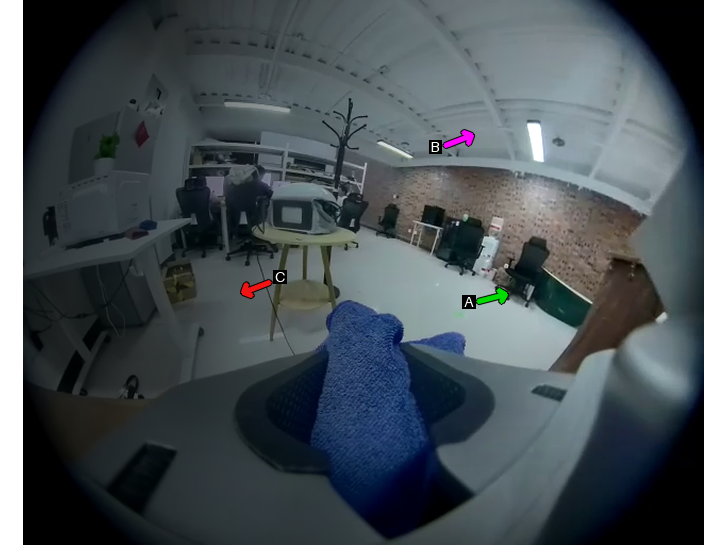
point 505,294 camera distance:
7.8 ft.
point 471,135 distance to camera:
7.8 ft.
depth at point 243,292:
4.3 ft.
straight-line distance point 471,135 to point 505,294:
10.7 ft.
